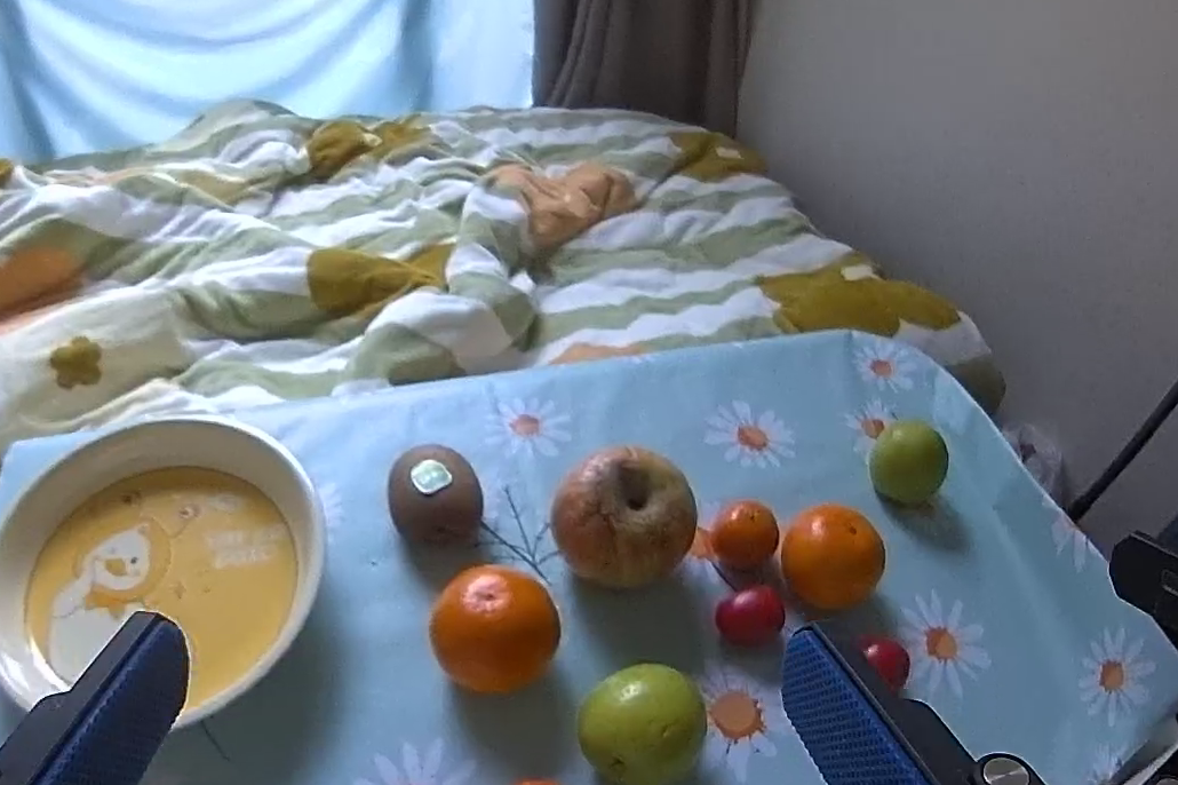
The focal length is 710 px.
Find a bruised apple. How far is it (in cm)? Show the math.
Pixel: (622, 510)
Opposite edges: (551, 517), (697, 517)
Apparent span = 697 - 551 = 146 px
Physical span: about 7.0 cm
Depth = focal length * physical span / apparent span = 710 * 7.0 / 146 = 34.0 cm
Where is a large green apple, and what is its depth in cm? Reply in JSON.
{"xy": [642, 722], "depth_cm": 25.5}
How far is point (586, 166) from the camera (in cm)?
106.3
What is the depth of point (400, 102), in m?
1.506
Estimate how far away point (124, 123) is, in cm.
134.9
